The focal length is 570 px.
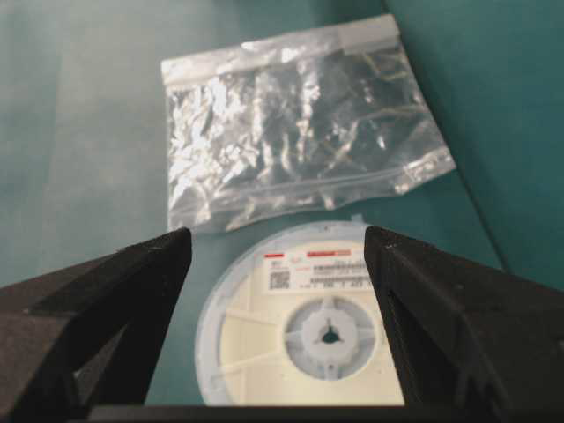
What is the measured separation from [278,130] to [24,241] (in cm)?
22.2

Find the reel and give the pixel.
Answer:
[308, 330]

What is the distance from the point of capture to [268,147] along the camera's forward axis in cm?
46.7

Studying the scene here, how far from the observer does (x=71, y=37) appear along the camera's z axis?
0.593 meters

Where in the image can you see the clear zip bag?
(300, 119)

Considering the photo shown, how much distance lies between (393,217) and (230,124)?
0.163 m

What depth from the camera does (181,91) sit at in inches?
20.48

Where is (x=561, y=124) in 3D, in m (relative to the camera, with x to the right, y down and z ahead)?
(0.223, -0.075, 0.450)

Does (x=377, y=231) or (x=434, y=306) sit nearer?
(x=434, y=306)

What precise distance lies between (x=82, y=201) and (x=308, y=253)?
196 millimetres

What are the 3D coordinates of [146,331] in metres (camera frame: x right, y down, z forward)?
(-0.030, 0.025, 0.129)

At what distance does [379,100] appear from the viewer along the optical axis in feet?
1.562

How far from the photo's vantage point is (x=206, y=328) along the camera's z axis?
38.5 cm

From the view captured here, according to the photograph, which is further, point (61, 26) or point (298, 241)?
point (61, 26)

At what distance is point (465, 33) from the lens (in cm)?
51.6

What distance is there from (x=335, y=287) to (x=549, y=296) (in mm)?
301

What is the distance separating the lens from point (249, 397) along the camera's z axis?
14.00 inches

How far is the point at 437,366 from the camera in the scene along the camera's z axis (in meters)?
0.118

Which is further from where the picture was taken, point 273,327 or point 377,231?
point 273,327
